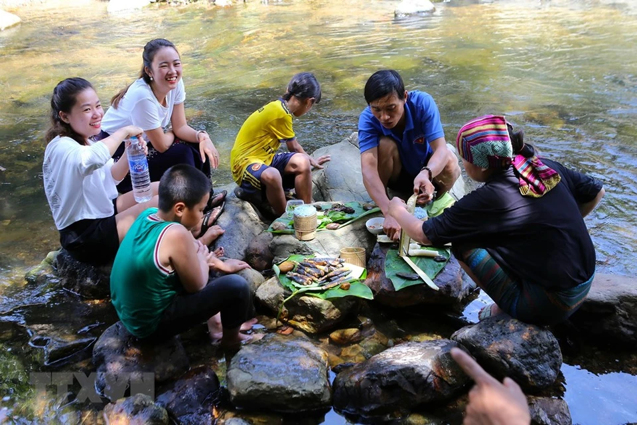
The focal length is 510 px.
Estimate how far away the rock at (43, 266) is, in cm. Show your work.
Edge pixels: (27, 281), (60, 251)
Real span ≈ 39.3 cm
Apparent span = √((60 - 27)² + (281 - 251)²) = 45 px
Depth = focal length × real span / apparent span = 510 × 39.3 / 45 = 445.4 cm
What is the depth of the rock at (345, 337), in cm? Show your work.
Edge pixels: (329, 338), (361, 334)
Real span ≈ 22.9 cm
Apparent span = √((361 - 329)² + (338 - 334)²) = 32 px
Depth = focal length × real span / apparent span = 510 × 22.9 / 32 = 365.0 cm
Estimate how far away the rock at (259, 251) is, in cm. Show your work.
Edge pixels: (262, 232), (262, 271)
Real span ≈ 33.5 cm
Apparent span = 271 - 232 = 39 px
Depth = focal length × real span / apparent span = 510 × 33.5 / 39 = 438.1 cm
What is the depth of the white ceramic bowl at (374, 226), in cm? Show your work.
Edge pixels: (365, 225), (383, 225)
Real span ≈ 14.9 cm
Apparent span = 383 - 365 = 18 px
Depth = focal length × real span / apparent span = 510 × 14.9 / 18 = 422.2 cm
